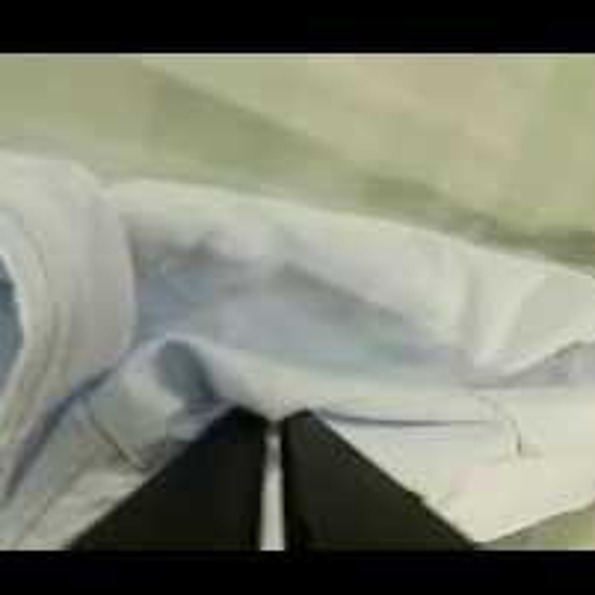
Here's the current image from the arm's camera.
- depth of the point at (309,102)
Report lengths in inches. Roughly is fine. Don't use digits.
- Eight inches
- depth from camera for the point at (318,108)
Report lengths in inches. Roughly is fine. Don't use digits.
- Eight inches
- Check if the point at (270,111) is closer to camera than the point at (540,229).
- Yep
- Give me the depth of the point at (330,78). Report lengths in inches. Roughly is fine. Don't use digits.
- Eight inches
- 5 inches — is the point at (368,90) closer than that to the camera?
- Nope
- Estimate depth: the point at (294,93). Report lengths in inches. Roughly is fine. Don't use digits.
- Eight inches
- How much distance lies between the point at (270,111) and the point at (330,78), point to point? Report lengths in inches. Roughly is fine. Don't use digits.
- One inch
